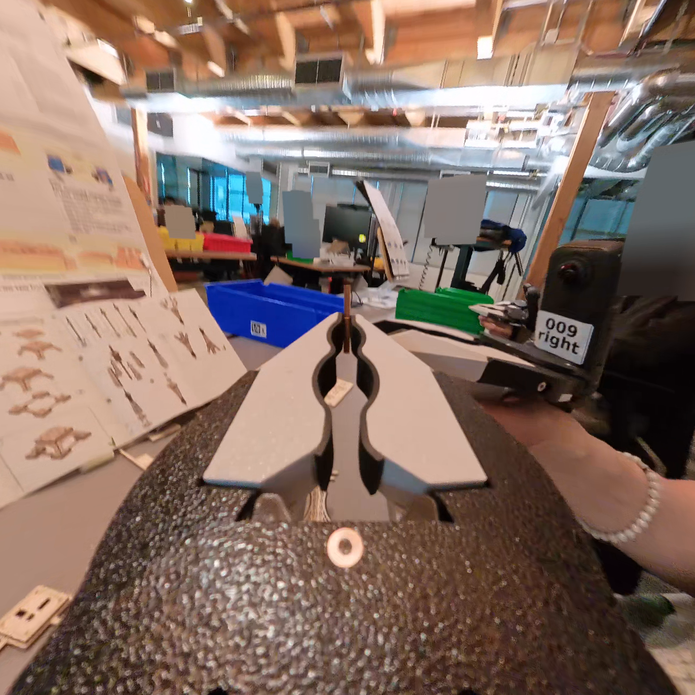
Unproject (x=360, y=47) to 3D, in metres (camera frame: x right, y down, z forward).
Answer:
(0.155, -3.519, 3.418)

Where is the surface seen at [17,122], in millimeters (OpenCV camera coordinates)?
(-390, -266, 344)

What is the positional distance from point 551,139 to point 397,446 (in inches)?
233.22

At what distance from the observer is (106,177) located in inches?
16.44

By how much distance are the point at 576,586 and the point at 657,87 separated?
4026 millimetres

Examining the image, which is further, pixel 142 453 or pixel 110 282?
pixel 110 282

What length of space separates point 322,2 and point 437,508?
13.496 ft

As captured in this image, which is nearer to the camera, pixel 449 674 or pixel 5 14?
pixel 449 674

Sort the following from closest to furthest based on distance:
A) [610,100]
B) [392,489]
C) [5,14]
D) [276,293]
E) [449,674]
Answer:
[449,674] < [392,489] < [5,14] < [276,293] < [610,100]

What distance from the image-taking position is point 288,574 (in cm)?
4.7

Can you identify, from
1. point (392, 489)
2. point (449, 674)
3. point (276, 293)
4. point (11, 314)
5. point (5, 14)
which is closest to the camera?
point (449, 674)

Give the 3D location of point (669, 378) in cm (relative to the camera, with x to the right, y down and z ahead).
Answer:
(84.4, 8.0, 76.5)

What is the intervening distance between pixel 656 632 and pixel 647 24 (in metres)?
4.047

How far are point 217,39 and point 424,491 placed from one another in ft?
20.897

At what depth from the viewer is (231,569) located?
47 millimetres

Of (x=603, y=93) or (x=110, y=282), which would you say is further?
(x=603, y=93)

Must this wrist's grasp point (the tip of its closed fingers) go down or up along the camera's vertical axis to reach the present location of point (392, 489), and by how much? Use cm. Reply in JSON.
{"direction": "down", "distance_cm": 4.9}

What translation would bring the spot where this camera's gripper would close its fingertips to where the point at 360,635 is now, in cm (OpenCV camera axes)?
(0.2, 5.5, -11.2)

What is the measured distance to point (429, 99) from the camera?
330.5 centimetres

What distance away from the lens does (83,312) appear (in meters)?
0.332

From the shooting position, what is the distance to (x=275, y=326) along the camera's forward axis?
63.0cm

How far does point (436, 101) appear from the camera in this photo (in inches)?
130.33

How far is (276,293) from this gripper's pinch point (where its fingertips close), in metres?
0.727

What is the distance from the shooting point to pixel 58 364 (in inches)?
11.67

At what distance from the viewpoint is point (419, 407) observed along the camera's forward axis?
3.27 inches

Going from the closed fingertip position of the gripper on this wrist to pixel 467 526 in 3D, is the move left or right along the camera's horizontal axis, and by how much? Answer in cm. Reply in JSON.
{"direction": "right", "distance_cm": 2.3}

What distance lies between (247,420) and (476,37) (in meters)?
5.027
